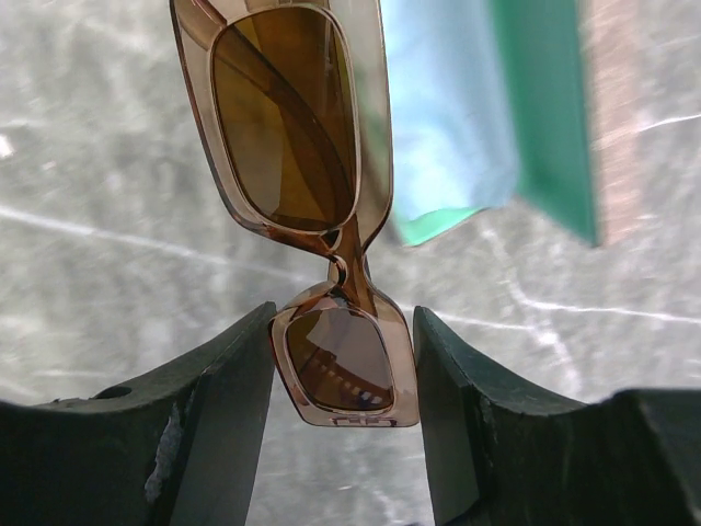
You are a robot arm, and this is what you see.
**How far away from the viewer does the spot at (325, 190) sit?
[A] 10.5 cm
[B] 6.2 cm**
A

**Report the depth value at the spot at (82, 355).
[A] 20.4 cm
[B] 14.4 cm**
A

**From the camera's viewpoint, is the spot at (529, 190) closer in than the spot at (115, 193)?
[A] No
[B] Yes**
A

**What is the Euclidean distance between the spot at (115, 193) and the spot at (82, 355)?
[A] 4.5 cm
[B] 8.4 cm
[C] 2.4 cm**
B

